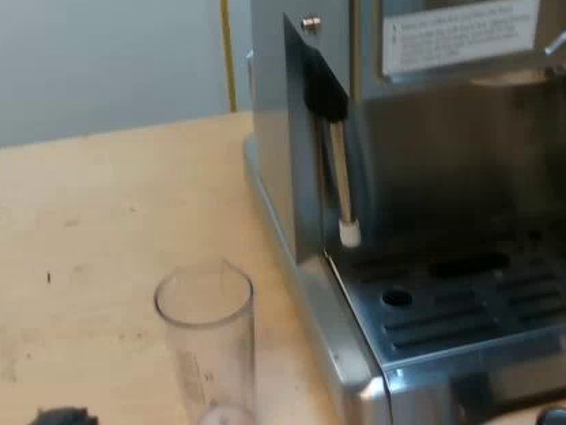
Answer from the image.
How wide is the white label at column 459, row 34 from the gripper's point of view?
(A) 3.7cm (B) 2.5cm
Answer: B
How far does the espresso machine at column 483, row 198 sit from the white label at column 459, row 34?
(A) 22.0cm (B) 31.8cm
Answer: A
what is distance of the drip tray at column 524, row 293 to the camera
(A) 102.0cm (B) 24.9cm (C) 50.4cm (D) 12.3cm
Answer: C
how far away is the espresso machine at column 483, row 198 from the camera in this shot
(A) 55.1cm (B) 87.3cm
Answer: A
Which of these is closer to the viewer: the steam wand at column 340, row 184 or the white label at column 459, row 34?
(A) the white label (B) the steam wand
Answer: A
